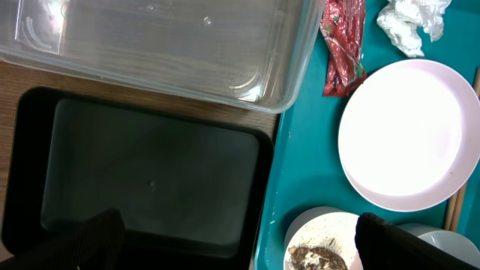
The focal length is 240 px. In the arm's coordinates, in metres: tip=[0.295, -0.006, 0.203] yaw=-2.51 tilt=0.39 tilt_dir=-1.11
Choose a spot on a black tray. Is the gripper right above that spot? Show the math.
Black tray: at (174, 168)
Spot straight below the gripper: (228, 149)
Error right in the picture ≈ -0.067 m
Error up in the picture ≈ -0.024 m
Picture right, in the arm's axes = (cos(yaw), sin(yaw)) = (cos(-2.51), sin(-2.51)) = (-0.807, -0.590)
Picture up, in the arm's axes = (-sin(yaw), cos(yaw)) = (0.590, -0.807)
Move = error right × picture right + error up × picture up = -0.067 × (-0.807, -0.590) + (-0.024) × (0.590, -0.807) = (0.040, 0.059) m
Goal = tip + move = (0.295, -0.006) + (0.040, 0.059) = (0.335, 0.053) m
Distance to move = √(0.040² + 0.059²) = 0.071 m
Lined up (within 0.02 m)? 0.071 ≥ 0.02, so no
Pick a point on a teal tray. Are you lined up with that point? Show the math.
Teal tray: at (309, 184)
Spot straight below the gripper: (228, 149)
Error right in the picture ≈ 0.105 m
Error up in the picture ≈ -0.046 m
Picture right, in the arm's axes = (cos(yaw), sin(yaw)) = (cos(-2.51), sin(-2.51)) = (-0.807, -0.590)
Picture up, in the arm's axes = (-sin(yaw), cos(yaw)) = (0.590, -0.807)
Move = error right × picture right + error up × picture up = 0.105 × (-0.807, -0.590) + (-0.046) × (0.590, -0.807) = (-0.112, -0.025) m
Goal = tip + move = (0.295, -0.006) + (-0.112, -0.025) = (0.183, -0.031) m
Distance to move = √((-0.112)² + (-0.025)²) = 0.115 m
Lined up (within 0.02 m)? 0.115 ≥ 0.02, so no
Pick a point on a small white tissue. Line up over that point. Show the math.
Small white tissue: at (406, 14)
Spot straight below the gripper: (228, 149)
Error right in the picture ≈ 0.197 m
Error up in the picture ≈ 0.156 m
Picture right, in the arm's axes = (cos(yaw), sin(yaw)) = (cos(-2.51), sin(-2.51)) = (-0.807, -0.590)
Picture up, in the arm's axes = (-sin(yaw), cos(yaw)) = (0.590, -0.807)
Move = error right × picture right + error up × picture up = 0.197 × (-0.807, -0.590) + 0.156 × (0.590, -0.807) = (-0.067, -0.242) m
Goal = tip + move = (0.295, -0.006) + (-0.067, -0.242) = (0.228, -0.248) m
Distance to move = √((-0.067)² + (-0.242)²) = 0.251 m
Lined up to begin with (within 0.02 m)? 0.251 ≥ 0.02, so no
